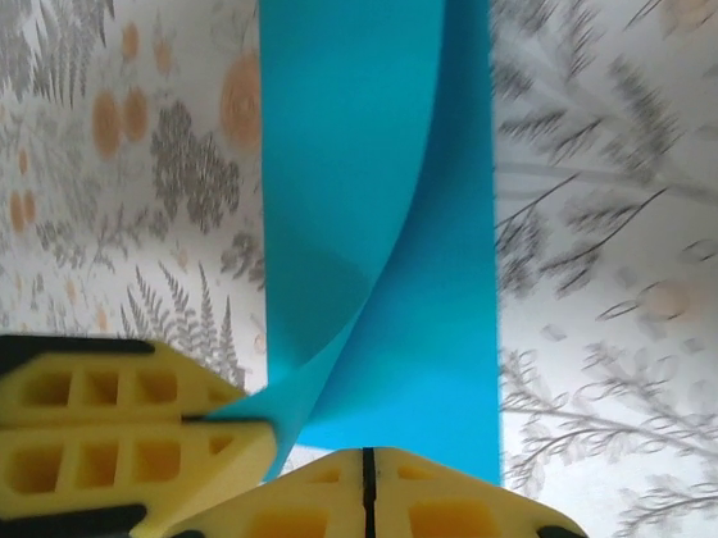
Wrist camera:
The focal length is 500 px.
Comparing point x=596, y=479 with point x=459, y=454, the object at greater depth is point x=459, y=454.
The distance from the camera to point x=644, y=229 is 12 cm.
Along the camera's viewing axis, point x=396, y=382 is 17 cm out.
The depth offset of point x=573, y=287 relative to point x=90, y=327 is -23 cm.
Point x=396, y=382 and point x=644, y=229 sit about 9 cm from each other.
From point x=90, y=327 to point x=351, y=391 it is 26 cm.
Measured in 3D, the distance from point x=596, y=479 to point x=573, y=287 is 5 cm.
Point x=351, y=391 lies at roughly 19 cm from the camera.
